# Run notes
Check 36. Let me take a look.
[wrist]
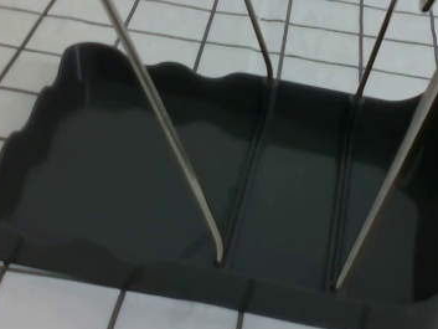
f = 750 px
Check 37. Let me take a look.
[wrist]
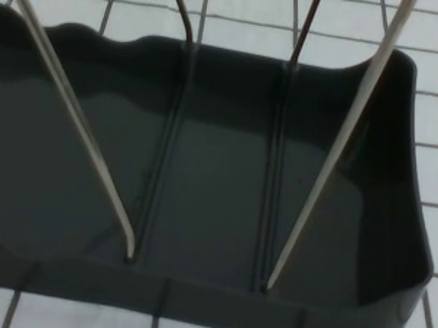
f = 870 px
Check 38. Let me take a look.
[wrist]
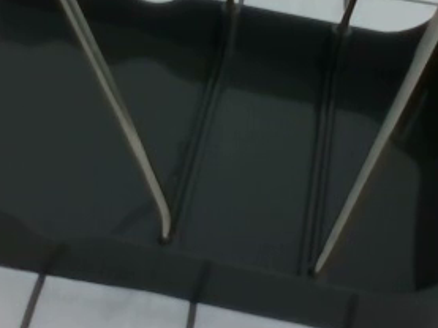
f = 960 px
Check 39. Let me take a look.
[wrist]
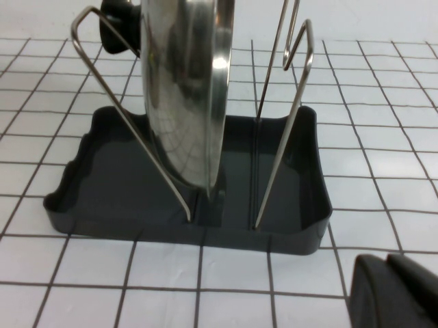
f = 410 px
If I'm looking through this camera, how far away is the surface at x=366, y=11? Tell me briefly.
Somewhere near 58.8 cm.

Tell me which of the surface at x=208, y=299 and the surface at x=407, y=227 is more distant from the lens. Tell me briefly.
Farther: the surface at x=407, y=227

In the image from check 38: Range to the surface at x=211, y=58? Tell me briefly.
Maybe 42.4 cm.

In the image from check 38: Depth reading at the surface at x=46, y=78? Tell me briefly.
Estimated at 40.0 cm.

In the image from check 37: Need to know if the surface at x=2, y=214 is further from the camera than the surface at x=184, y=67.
no

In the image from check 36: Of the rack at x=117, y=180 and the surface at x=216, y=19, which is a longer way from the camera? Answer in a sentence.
The surface at x=216, y=19 is further away.

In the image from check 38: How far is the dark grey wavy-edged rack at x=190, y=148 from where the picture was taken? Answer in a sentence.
The depth is 38.3 cm.

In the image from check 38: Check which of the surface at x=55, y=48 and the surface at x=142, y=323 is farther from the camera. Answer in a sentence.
The surface at x=55, y=48, it's more distant.

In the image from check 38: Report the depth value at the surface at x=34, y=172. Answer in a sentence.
I'd say 36.1 cm.

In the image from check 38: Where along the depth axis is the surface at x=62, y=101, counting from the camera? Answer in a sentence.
It's about 39.1 cm away.

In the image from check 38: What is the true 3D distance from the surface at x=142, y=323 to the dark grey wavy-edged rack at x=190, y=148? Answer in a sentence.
I'd say 8.8 cm.

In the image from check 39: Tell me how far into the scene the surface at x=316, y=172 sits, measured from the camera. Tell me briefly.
Depth: 37.4 cm.

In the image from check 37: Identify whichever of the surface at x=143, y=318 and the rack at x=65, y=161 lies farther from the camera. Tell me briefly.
The rack at x=65, y=161, I'd say.

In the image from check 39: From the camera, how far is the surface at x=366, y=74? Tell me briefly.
Estimated at 54.6 cm.

